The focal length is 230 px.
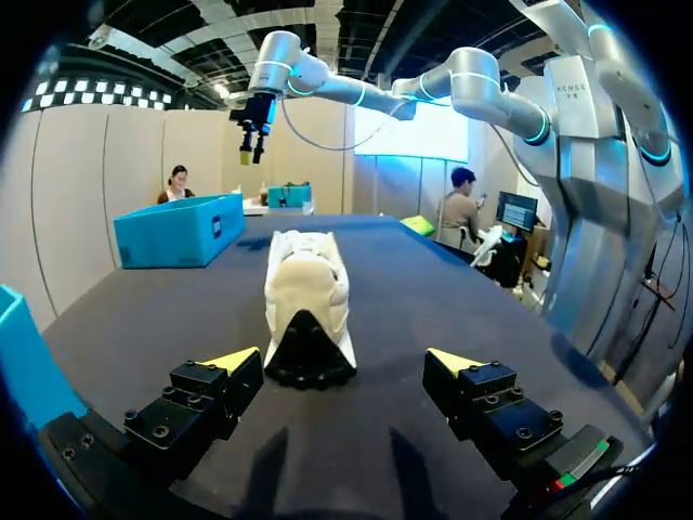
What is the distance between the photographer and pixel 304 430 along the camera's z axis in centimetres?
15.0

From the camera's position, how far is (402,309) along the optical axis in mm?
335

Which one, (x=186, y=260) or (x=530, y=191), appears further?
(x=530, y=191)

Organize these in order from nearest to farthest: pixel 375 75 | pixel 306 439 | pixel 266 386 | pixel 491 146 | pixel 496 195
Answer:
1. pixel 306 439
2. pixel 266 386
3. pixel 491 146
4. pixel 496 195
5. pixel 375 75

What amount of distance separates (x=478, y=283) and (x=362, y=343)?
1.025 feet

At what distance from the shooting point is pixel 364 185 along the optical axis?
7.525 ft

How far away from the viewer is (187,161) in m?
1.966

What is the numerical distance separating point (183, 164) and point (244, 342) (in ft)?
8.858

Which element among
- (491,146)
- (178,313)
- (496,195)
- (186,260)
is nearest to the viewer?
(178,313)

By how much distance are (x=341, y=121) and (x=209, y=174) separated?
165.2 centimetres

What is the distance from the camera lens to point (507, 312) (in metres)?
0.315

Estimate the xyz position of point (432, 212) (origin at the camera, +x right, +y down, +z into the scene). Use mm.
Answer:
(931, -557, 2260)

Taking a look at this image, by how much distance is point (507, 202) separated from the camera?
6.756 feet

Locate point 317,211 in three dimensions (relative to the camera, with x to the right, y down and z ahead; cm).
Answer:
(-29.7, -59.3, 247.6)

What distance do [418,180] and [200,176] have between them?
2457 millimetres

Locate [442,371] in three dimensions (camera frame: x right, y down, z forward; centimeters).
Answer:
(4.4, 4.7, 8.8)

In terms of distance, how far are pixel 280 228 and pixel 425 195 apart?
185.4 cm

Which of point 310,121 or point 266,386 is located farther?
point 310,121

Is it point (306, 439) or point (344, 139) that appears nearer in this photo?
point (306, 439)

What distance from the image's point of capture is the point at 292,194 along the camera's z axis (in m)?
1.724

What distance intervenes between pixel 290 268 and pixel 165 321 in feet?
0.848

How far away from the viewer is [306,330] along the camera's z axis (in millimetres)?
172

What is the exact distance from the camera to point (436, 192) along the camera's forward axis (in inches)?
85.29
